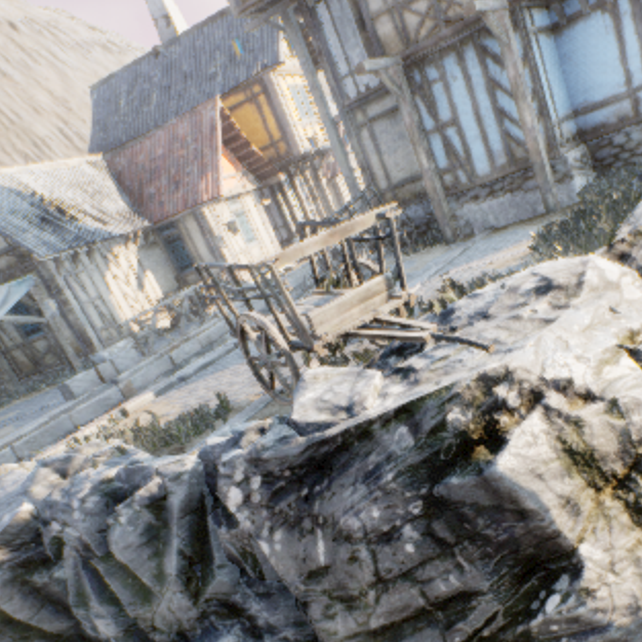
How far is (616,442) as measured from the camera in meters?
5.32

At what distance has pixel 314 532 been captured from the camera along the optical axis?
583 centimetres

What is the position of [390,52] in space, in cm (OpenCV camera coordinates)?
(168, -571, 1574)

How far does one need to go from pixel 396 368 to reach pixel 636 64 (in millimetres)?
11502

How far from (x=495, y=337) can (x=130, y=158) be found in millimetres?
23610

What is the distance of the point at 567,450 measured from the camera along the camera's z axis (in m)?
5.32

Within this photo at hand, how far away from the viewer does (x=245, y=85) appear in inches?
1118

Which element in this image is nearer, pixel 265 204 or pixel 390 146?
pixel 390 146

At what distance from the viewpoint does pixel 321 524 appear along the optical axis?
18.9 feet

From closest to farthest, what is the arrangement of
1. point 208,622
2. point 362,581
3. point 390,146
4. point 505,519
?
1. point 505,519
2. point 362,581
3. point 208,622
4. point 390,146

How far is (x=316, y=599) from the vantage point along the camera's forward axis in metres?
5.95

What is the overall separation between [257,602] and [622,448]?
398cm

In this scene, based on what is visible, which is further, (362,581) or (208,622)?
(208,622)

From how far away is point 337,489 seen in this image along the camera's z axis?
5.72 meters

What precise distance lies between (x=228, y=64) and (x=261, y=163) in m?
4.42

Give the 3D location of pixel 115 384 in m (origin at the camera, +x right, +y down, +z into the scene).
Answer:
(-4.67, 1.62, 16.09)

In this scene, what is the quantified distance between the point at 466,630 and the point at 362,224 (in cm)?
437

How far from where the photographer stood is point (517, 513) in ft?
16.9

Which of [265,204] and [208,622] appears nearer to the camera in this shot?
[208,622]

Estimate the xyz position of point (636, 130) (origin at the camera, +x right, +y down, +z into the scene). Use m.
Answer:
(6.93, -4.06, 14.50)

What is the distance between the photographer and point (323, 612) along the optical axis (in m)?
5.93

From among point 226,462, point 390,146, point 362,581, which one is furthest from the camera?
point 390,146

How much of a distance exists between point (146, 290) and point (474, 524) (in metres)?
20.6
